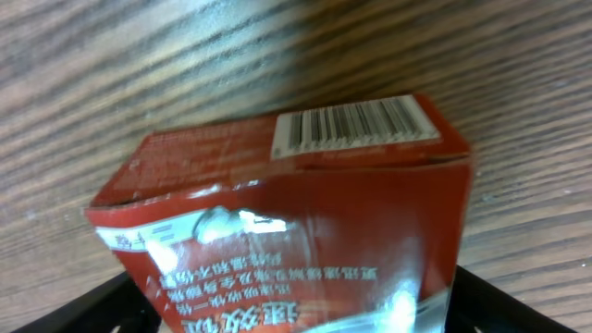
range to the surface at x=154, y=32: 70 mm.
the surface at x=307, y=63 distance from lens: 72 mm.
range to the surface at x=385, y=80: 74 mm.
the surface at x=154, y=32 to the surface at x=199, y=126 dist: 25 mm.
